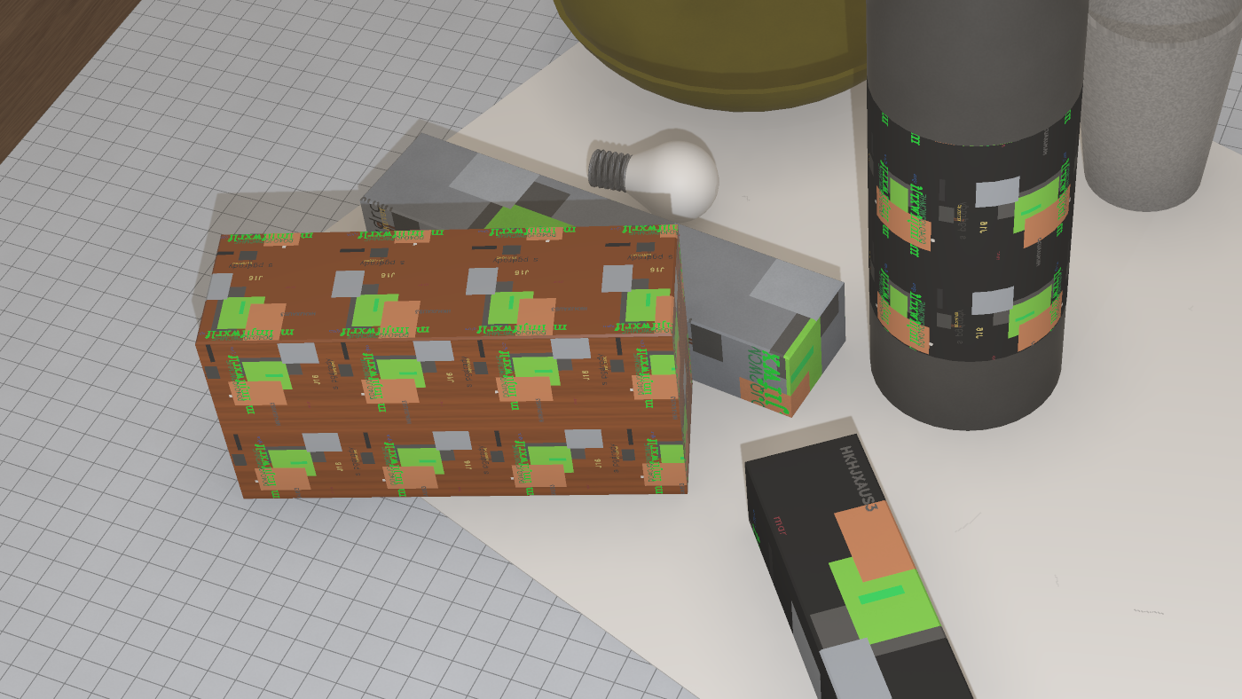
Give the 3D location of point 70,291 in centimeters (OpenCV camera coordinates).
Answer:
(-23.6, -2.5, 102.9)

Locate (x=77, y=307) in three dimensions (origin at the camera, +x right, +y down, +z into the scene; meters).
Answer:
(-0.232, -0.018, 1.022)

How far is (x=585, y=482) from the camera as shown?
0.920m

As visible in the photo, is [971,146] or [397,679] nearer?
[971,146]

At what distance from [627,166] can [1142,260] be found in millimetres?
218

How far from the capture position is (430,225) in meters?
0.986

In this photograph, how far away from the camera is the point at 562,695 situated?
0.865 m

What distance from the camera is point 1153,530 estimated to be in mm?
893

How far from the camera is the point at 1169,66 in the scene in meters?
0.935

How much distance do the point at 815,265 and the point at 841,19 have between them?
0.155m

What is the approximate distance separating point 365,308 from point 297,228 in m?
0.176

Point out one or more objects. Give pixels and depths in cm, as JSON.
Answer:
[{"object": "box", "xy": [451, 362], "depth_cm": 87.4}]

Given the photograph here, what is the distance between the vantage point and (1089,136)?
99.3cm

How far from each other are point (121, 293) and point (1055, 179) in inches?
16.13

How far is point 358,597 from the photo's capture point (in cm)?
90.4

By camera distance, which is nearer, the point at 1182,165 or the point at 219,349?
the point at 219,349

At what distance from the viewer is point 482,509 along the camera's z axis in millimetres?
927

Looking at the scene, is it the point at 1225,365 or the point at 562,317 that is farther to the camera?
the point at 1225,365
